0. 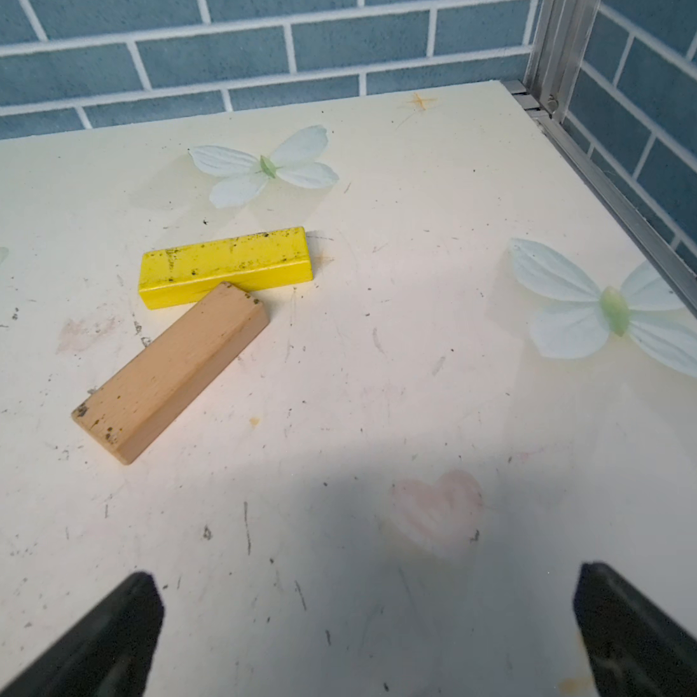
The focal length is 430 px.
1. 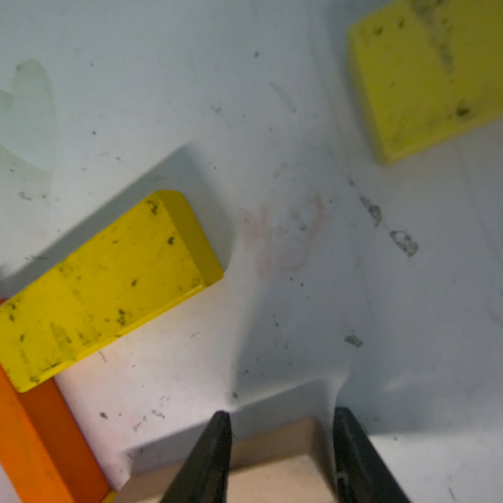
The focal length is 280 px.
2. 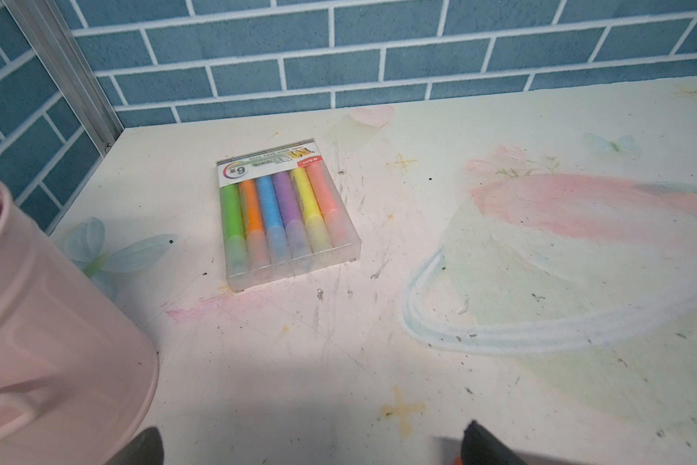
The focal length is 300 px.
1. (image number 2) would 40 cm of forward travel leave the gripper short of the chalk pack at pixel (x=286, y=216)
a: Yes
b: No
b
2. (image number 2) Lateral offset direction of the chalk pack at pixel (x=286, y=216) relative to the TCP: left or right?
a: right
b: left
b
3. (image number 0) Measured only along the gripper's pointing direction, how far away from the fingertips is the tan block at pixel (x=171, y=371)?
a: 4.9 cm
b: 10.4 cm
b
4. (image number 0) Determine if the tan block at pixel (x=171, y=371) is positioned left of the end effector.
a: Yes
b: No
a
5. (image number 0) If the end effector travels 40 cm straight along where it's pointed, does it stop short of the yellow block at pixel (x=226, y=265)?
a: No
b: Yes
a
